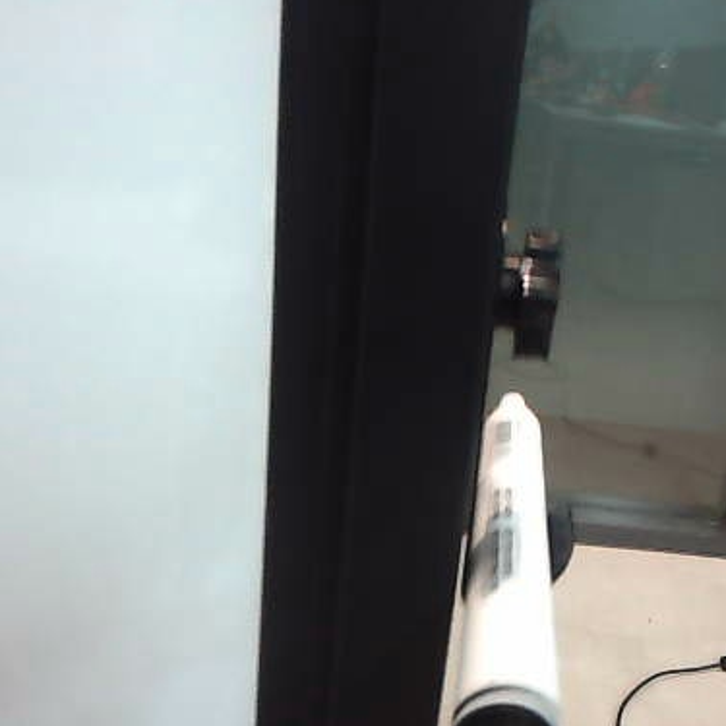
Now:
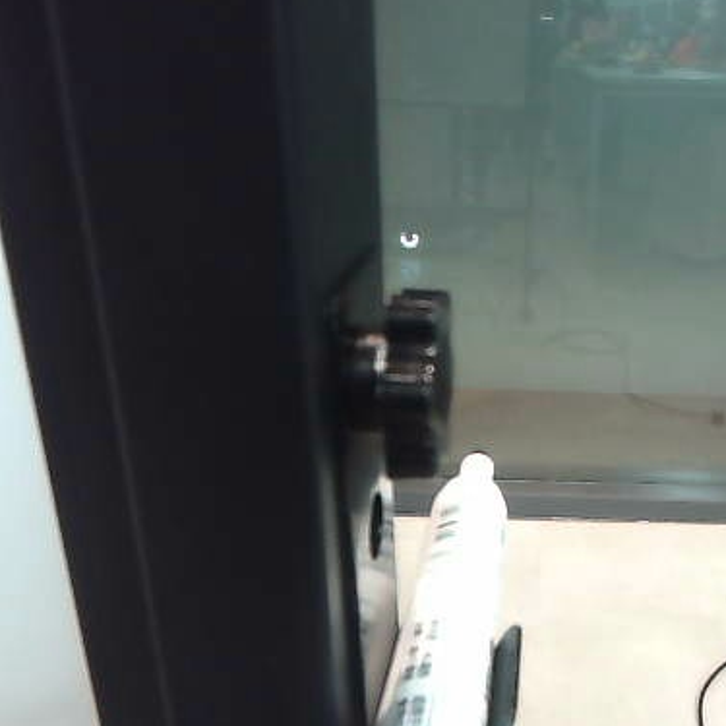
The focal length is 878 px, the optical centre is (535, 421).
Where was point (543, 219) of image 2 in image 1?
hidden
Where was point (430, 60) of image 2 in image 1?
hidden
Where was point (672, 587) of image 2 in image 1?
[598, 608]
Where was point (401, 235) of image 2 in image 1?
hidden
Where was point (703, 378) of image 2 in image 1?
[641, 409]
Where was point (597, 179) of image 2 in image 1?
[554, 211]
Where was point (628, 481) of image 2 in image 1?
[562, 503]
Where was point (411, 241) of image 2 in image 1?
hidden
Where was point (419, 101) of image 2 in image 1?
hidden
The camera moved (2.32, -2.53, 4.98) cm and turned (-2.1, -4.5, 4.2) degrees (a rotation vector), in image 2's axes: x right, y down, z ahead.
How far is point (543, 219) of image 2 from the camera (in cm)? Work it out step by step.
Match in image 1: hidden, so can't triangulate
Depth by eye: about 152.9 cm
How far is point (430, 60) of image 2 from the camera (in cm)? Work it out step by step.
Match in image 1: hidden, so can't triangulate
Depth by eye: about 140.9 cm
